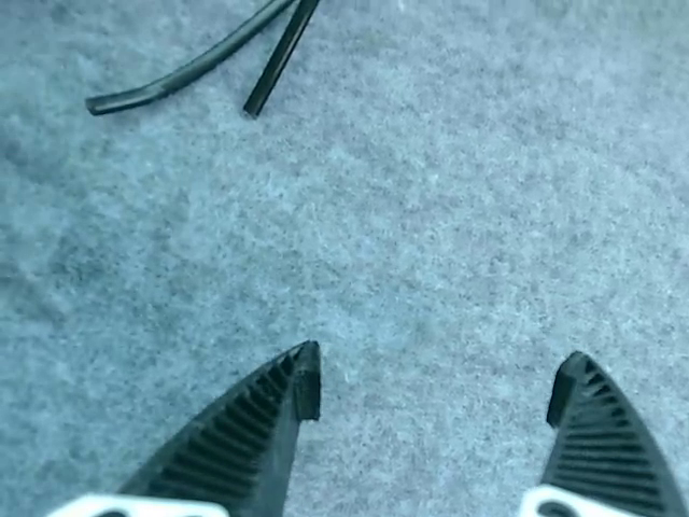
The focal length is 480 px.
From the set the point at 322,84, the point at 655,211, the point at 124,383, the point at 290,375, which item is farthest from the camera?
the point at 655,211

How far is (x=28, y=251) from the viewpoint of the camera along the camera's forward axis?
0.133 m

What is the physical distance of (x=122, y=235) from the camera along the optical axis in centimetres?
14.1

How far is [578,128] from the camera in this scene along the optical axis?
19.7 cm

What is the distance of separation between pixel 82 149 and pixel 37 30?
4.2cm

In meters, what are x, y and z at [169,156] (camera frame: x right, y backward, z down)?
(-0.058, -0.150, -0.032)

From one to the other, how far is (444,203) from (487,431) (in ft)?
0.254

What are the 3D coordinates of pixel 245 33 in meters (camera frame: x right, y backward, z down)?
(-0.037, -0.165, -0.076)

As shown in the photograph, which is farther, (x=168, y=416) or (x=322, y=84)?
(x=322, y=84)

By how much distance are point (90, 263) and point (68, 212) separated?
0.016 metres

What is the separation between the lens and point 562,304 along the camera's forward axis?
0.573 ft

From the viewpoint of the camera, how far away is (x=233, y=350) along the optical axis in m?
0.141

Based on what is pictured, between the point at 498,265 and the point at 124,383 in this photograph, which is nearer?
the point at 124,383

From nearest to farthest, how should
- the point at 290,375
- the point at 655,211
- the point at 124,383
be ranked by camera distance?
the point at 290,375, the point at 124,383, the point at 655,211

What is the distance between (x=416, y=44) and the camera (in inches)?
7.31

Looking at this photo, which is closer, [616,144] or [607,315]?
[607,315]

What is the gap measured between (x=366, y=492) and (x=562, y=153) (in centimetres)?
14.3

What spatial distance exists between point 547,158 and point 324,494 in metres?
0.144

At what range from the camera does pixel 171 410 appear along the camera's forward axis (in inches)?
5.24

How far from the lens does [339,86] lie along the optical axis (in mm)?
172

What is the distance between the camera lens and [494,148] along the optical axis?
18.3 cm

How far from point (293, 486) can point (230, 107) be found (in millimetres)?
118

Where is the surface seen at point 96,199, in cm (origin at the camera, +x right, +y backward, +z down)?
(-7.5, -14.1, -1.7)
